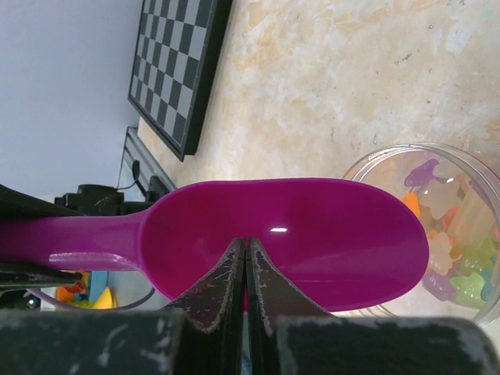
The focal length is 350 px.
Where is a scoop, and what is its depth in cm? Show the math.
Position in the image: (339, 233)
Opposite edges: (167, 296), (175, 190)
Apparent span = √((175 - 167)² + (296 - 190)²) = 106 px
True span ≈ 4.4 cm
Depth = focal length × true span / apparent span = 350 × 4.4 / 106 = 14.5 cm
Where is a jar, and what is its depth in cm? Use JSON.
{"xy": [480, 254], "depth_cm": 16.3}
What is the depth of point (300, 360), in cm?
3.1
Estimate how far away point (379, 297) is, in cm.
15.4
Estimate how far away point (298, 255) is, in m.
0.16
